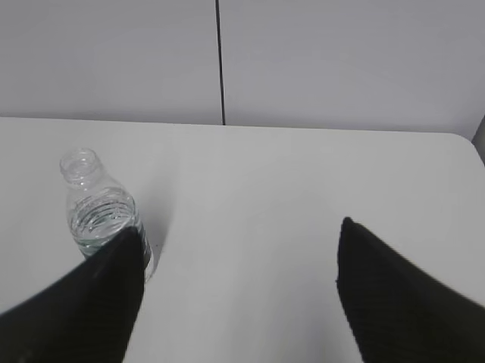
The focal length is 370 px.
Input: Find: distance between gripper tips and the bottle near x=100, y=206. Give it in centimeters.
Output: 23.9 centimeters.
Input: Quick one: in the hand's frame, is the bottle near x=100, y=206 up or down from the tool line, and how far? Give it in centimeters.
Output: Down by 9.2 centimeters.
